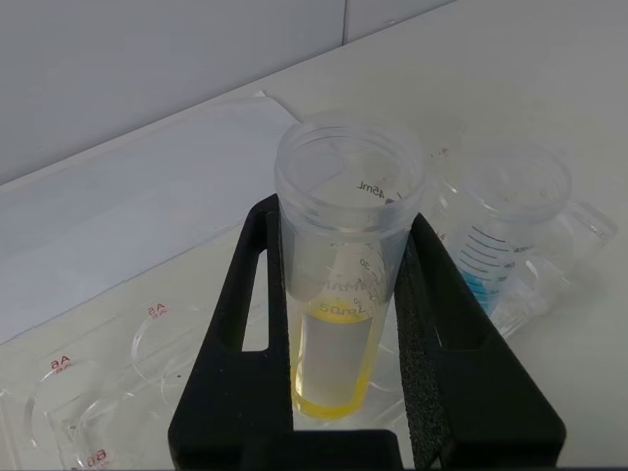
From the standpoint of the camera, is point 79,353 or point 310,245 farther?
point 79,353

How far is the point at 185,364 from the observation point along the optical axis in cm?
23.3

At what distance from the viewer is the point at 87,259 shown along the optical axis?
0.874 feet

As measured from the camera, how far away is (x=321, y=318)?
0.116 meters

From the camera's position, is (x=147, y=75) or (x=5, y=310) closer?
(x=5, y=310)

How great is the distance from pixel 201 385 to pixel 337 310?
0.048 meters

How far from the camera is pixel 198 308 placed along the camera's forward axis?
25.2 cm

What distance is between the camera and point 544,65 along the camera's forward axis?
39.6 centimetres

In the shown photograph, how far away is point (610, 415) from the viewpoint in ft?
0.746

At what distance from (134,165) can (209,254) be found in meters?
0.094

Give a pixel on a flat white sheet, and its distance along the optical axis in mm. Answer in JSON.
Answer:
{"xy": [66, 209], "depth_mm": 287}

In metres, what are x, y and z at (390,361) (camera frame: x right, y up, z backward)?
(0.040, -0.066, -0.240)

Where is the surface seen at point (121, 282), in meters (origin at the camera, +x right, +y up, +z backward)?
(-0.112, -0.027, -0.260)

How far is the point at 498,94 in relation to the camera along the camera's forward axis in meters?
0.370

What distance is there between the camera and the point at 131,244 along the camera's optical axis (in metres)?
0.274

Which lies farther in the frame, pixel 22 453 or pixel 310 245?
pixel 22 453

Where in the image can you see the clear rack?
[86, 398]

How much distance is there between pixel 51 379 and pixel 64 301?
0.146ft

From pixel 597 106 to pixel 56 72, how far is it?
1.309ft
